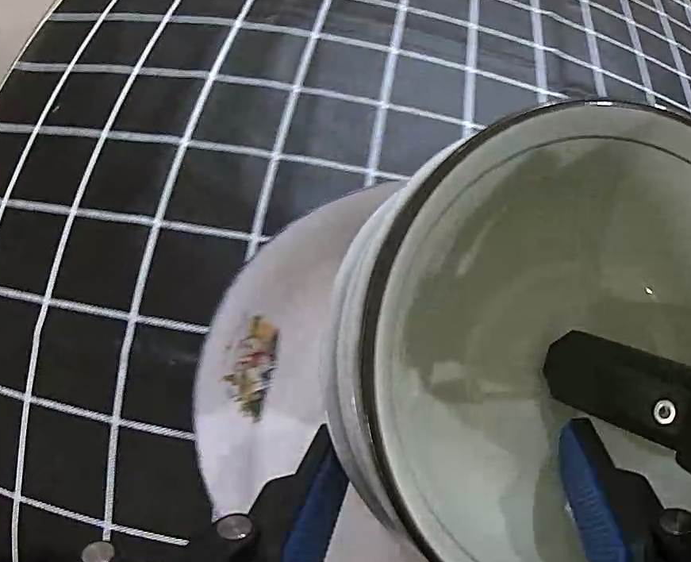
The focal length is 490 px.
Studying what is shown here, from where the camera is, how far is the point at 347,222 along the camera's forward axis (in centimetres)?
18.9

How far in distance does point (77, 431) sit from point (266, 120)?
182 mm

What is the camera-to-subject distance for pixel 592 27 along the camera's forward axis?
32.5 centimetres

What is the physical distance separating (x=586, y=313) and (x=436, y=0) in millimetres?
291

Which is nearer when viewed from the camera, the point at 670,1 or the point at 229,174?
the point at 229,174

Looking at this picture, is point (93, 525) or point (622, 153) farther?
point (93, 525)

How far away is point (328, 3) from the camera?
11.42 inches

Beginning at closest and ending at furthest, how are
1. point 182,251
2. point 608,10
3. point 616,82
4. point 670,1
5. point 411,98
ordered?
point 182,251 < point 411,98 < point 616,82 < point 608,10 < point 670,1

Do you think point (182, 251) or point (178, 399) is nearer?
point (178, 399)

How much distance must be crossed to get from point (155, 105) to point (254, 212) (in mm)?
93

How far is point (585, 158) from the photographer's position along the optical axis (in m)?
0.090

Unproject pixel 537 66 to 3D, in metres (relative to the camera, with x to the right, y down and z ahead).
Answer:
(0.126, -0.152, 0.295)

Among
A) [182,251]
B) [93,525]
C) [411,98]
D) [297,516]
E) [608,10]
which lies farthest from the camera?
[608,10]

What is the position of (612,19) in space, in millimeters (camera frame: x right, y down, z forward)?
(219, -236, 335)

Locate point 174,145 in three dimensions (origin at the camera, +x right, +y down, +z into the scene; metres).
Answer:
(-0.094, -0.071, 0.242)

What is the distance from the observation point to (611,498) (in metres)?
0.073

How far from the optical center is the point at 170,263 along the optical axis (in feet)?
0.725

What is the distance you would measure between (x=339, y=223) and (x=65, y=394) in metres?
0.149

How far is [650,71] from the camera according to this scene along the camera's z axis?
12.56 inches

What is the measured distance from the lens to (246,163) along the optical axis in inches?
9.56

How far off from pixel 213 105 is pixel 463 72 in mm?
154

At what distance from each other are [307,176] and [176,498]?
0.538 ft

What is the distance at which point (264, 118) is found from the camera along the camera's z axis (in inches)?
9.98
